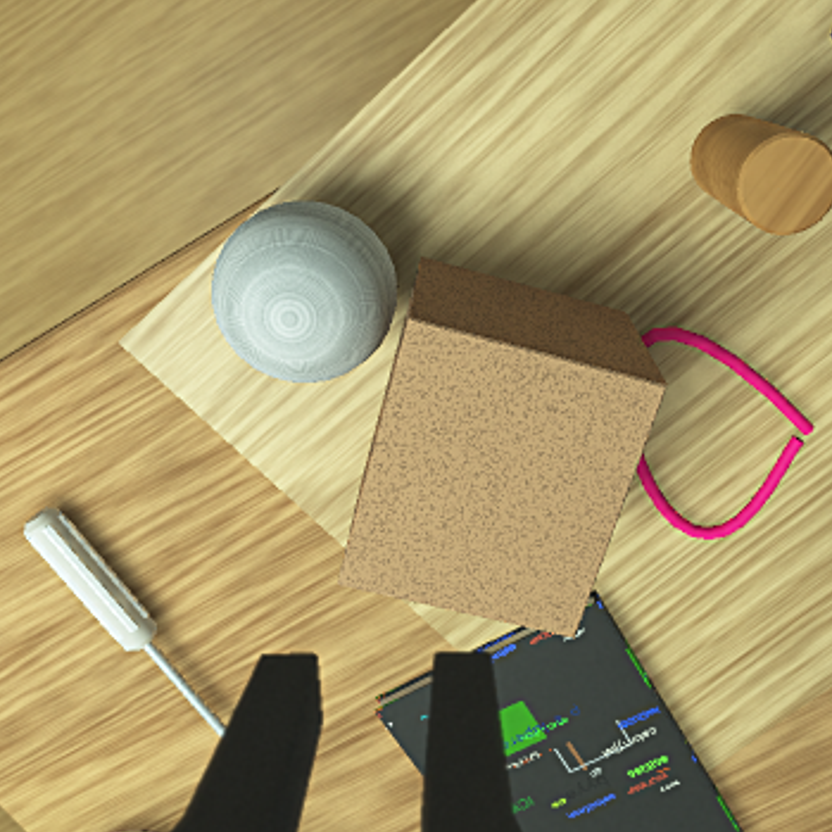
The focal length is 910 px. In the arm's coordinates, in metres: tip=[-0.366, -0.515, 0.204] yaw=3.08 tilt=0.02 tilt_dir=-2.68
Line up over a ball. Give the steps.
Ball: at (305, 291)
Spot straight below the gripper: (441, 226)
Gap right in the picture ≈ -0.044 m
Gap up in the picture ≈ -0.008 m
Picture right, in the arm's axes = (cos(yaw), sin(yaw)) = (cos(3.08), sin(3.08)) = (-0.998, 0.062)
Picture up, in the arm's axes = (-sin(yaw), cos(yaw)) = (-0.062, -0.998)
Move = gap right × picture right + gap up × picture up = -0.044 × (-0.998, 0.062) + (-0.008) × (-0.062, -0.998) = (0.044, 0.005) m
Goal = tip + move = (-0.366, -0.515) + (0.044, 0.005) = (-0.322, -0.510) m
Length of the move = √(0.044² + 0.005²) = 0.044 m
Lined up before moving (within 0.02 m)? 0.044 ≥ 0.02, so no
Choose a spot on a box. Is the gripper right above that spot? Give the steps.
Box: at (500, 450)
Spot straight below the gripper: (441, 226)
Gap right in the picture ≈ 0.021 m
Gap up in the picture ≈ -0.058 m
Picture right, in the arm's axes = (cos(yaw), sin(yaw)) = (cos(3.08), sin(3.08)) = (-0.998, 0.062)
Picture up, in the arm's axes = (-sin(yaw), cos(yaw)) = (-0.062, -0.998)
Move = gap right × picture right + gap up × picture up = 0.021 × (-0.998, 0.062) + (-0.058) × (-0.062, -0.998) = (-0.017, 0.059) m
Goal = tip + move = (-0.366, -0.515) + (-0.017, 0.059) = (-0.383, -0.456) m
Length of the move = √((-0.017)² + 0.059²) = 0.061 m
Lined up (within 0.02 m)? 0.061 ≥ 0.02, so no
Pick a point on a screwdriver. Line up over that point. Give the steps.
Screwdriver: at (105, 595)
Spot straight below the gripper: (441, 226)
Gap right in the picture ≈ -0.148 m
Gap up in the picture ≈ -0.156 m
Picture right, in the arm's axes = (cos(yaw), sin(yaw)) = (cos(3.08), sin(3.08)) = (-0.998, 0.062)
Picture up, in the arm's axes = (-sin(yaw), cos(yaw)) = (-0.062, -0.998)
Move = gap right × picture right + gap up × picture up = -0.148 × (-0.998, 0.062) + (-0.156) × (-0.062, -0.998) = (0.157, 0.147) m
Goal = tip + move = (-0.366, -0.515) + (0.157, 0.147) = (-0.209, -0.368) m
Length of the move = √(0.157² + 0.147²) = 0.215 m
Lined up before moving (within 0.02 m)? 0.215 ≥ 0.02, so no
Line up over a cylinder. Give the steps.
Cylinder: at (766, 172)
Spot straight below the gripper: (441, 226)
Gap right in the picture ≈ 0.106 m
Gap up in the picture ≈ 0.032 m
Picture right, in the arm's axes = (cos(yaw), sin(yaw)) = (cos(3.08), sin(3.08)) = (-0.998, 0.062)
Picture up, in the arm's axes = (-sin(yaw), cos(yaw)) = (-0.062, -0.998)
Move = gap right × picture right + gap up × picture up = 0.106 × (-0.998, 0.062) + 0.032 × (-0.062, -0.998) = (-0.108, -0.025) m
Goal = tip + move = (-0.366, -0.515) + (-0.108, -0.025) = (-0.474, -0.540) m
Length of the move = √((-0.108)² + (-0.025)²) = 0.111 m
Lined up before moving (within 0.02 m)? 0.111 ≥ 0.02, so no
